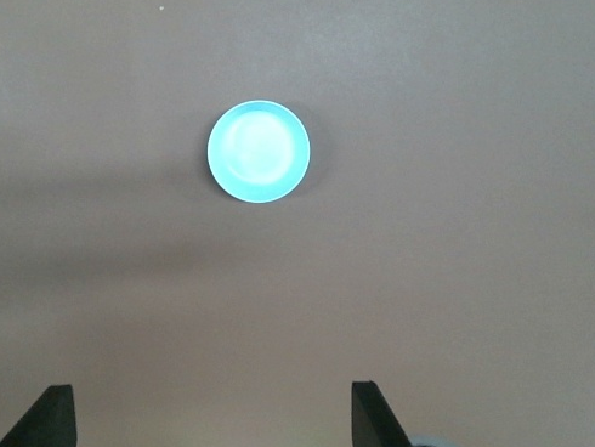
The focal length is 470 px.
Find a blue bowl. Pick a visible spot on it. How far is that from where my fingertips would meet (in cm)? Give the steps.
Where the fingertips would meet: at (213, 390), depth ≈ 16.4 cm
Blue bowl: at (259, 141), depth ≈ 57.0 cm
Ahead = object depth - fingertip depth = 57.0 - 16.4 = 40.6 cm
Right of the fingertips ≈ 2.8 cm
Down from the fingertips ≈ -15.4 cm
Total distance = √(ahead² + right² + down²) = √(40.6² + 2.8² + (-15.4)²) = 43.5 cm
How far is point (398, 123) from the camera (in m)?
0.579
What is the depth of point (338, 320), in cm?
64.5
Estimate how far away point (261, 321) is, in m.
0.646
